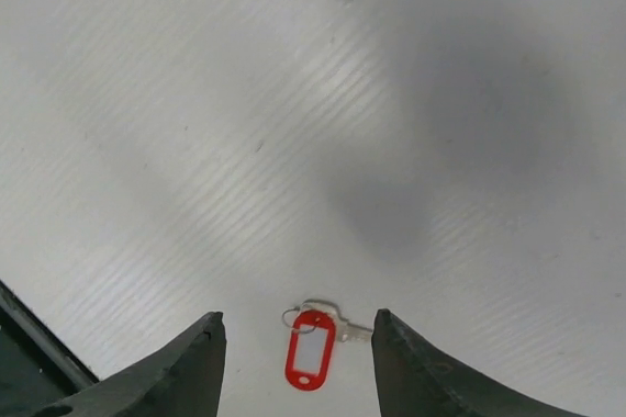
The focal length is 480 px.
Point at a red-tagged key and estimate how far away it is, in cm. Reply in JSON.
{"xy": [315, 327], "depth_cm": 24.0}
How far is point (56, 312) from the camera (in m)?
0.268
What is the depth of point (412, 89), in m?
0.195
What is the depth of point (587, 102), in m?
0.186
